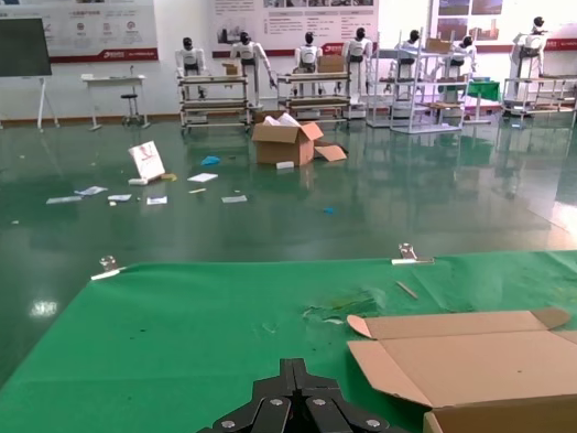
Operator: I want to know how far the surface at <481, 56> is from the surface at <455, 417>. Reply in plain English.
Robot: Straight-line distance, the surface at <481, 56> to the surface at <455, 417>: 651 cm.
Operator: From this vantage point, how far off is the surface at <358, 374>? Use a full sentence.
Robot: From the lens, the surface at <358, 374> is about 52 cm away.
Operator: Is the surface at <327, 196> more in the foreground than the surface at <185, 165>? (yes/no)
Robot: Yes
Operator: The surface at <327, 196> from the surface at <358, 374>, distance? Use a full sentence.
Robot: Between the surface at <327, 196> and the surface at <358, 374>, the distance is 293 cm.
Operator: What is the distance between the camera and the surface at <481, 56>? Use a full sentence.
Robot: The distance between the camera and the surface at <481, 56> comes out to 592 cm.
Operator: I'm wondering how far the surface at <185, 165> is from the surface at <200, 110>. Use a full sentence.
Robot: The real-world distance between the surface at <200, 110> and the surface at <185, 165> is approximately 157 cm.
